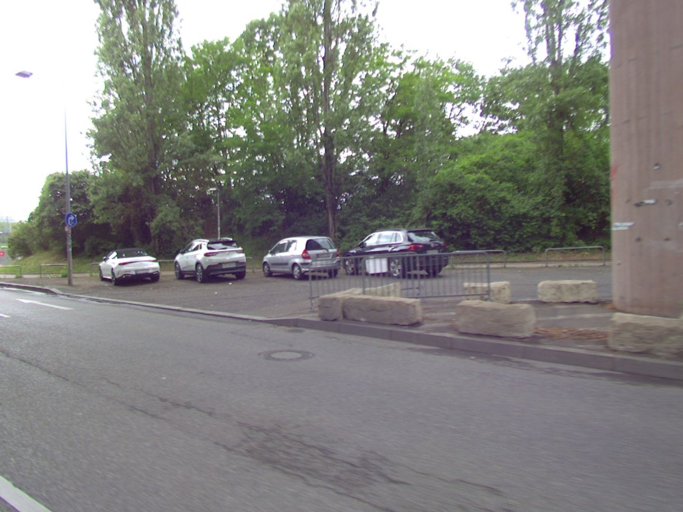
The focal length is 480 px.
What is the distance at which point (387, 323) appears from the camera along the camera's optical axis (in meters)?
8.67

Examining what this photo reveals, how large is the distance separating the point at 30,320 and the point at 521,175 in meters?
24.3

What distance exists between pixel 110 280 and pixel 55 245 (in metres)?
16.9

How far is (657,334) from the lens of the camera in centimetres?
644

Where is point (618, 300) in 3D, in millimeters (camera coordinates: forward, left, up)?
(10336, -5464, -842)

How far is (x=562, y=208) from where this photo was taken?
81.2 feet

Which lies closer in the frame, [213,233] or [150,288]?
[150,288]

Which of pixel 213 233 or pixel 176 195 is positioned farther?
pixel 213 233

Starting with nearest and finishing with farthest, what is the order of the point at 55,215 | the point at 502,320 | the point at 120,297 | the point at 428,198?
the point at 502,320 < the point at 120,297 < the point at 428,198 < the point at 55,215

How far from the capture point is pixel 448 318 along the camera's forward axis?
30.5ft

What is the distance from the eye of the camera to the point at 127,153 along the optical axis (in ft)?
98.4

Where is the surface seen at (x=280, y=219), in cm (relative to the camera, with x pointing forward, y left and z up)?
(2519, 324, 189)

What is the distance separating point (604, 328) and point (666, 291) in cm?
140

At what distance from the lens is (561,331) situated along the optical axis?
790cm

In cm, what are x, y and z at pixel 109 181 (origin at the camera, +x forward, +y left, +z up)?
(2741, 1380, 430)

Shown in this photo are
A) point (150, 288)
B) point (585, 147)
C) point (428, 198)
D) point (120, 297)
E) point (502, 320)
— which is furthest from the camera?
point (428, 198)

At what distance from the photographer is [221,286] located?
55.5ft

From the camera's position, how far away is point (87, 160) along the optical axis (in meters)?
27.8

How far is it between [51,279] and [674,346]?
26713 millimetres

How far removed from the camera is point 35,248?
33.2m

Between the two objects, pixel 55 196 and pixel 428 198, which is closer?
pixel 428 198

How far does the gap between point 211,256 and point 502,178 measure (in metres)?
16.1

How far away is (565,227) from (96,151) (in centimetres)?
2485
